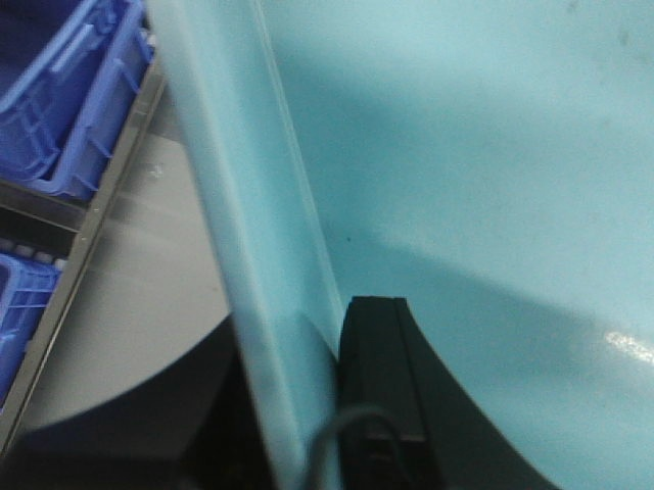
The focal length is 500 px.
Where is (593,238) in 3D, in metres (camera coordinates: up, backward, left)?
(-0.005, -0.168, -0.092)

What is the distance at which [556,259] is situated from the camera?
0.167 m

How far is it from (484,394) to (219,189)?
12.1 centimetres

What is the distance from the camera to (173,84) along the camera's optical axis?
0.072 metres

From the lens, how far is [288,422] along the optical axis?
0.076 metres

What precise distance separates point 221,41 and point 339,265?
0.275 ft

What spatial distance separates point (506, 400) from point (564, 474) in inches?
1.00

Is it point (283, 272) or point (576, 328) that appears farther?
point (576, 328)

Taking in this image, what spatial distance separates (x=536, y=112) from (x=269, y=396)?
0.129 metres

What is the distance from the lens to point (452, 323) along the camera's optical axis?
165 mm

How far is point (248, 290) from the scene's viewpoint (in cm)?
7.8

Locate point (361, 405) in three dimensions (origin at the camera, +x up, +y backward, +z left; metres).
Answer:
(-0.029, -0.079, -0.007)

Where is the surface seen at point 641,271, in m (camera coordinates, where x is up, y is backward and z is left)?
(-0.015, -0.157, -0.101)

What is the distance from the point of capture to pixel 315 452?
3.06 inches

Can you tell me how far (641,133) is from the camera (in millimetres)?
148

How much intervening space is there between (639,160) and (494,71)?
0.050 metres

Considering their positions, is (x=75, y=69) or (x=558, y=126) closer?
(x=558, y=126)

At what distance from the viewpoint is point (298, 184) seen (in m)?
0.141

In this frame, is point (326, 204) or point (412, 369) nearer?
point (412, 369)

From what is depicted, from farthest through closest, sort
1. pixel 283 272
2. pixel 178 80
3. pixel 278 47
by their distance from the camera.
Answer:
pixel 278 47
pixel 283 272
pixel 178 80

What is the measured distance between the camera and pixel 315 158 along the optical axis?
155 mm

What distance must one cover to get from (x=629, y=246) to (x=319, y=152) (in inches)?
4.01

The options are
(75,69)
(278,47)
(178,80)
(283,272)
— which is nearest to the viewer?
(178,80)
